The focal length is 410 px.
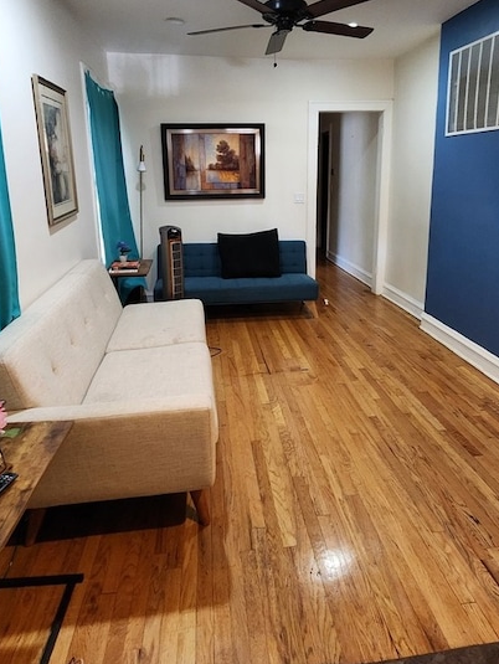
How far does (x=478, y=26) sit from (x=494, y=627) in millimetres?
3445

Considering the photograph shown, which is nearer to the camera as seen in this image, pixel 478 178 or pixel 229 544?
pixel 229 544

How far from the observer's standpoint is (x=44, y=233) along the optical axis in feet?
7.19

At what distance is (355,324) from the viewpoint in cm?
399

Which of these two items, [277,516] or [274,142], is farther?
[274,142]

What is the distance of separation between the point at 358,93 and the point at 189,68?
6.02 ft

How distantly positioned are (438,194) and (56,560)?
3593 mm

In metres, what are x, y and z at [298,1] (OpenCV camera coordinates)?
(0.30, -2.03, 2.17)

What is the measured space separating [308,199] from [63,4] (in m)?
2.87

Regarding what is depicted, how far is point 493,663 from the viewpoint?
1.43 metres

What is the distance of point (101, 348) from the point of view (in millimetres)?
2455

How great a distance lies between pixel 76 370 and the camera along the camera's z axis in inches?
79.9

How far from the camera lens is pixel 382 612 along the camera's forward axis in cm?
157

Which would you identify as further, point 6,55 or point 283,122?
point 283,122

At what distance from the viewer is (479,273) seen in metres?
3.03

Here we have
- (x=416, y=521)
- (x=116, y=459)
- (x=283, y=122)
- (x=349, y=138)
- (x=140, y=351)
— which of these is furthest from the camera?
(x=349, y=138)

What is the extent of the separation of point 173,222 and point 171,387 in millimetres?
2799

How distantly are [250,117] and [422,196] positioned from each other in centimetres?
196

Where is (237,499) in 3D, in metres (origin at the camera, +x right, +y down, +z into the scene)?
(-0.05, 0.73, 2.05)

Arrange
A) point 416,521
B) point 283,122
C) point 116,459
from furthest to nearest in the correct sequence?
point 283,122 → point 416,521 → point 116,459

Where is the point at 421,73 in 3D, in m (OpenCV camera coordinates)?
(1.64, -2.48, 3.50)

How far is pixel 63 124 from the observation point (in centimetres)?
241

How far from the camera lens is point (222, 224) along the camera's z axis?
4429 millimetres
